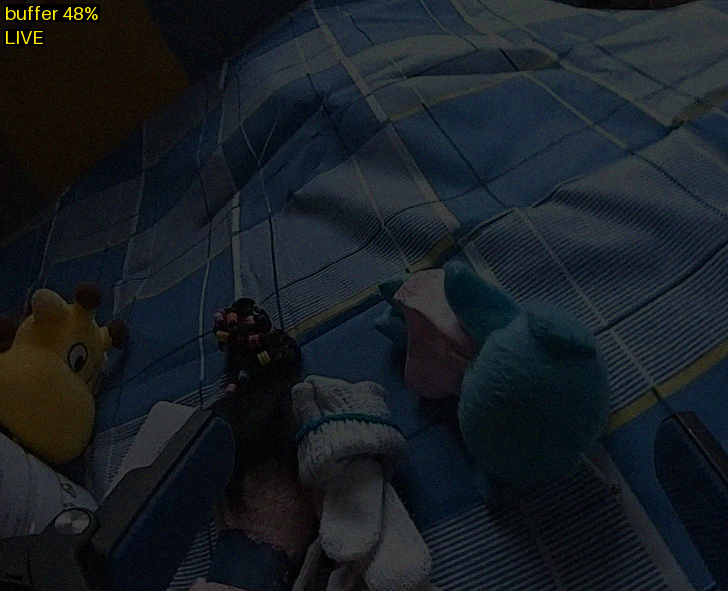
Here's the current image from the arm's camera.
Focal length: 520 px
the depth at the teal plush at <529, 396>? 174 millimeters
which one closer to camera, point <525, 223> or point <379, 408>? point <379, 408>
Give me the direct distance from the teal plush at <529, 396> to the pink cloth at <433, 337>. 65 millimeters
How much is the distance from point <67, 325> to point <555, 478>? 369 millimeters
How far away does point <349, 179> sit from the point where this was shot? 416 millimeters
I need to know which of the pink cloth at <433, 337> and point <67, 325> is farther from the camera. point <67, 325>
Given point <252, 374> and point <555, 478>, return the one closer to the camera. point <555, 478>
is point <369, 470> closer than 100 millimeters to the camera no
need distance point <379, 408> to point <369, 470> 35 millimeters
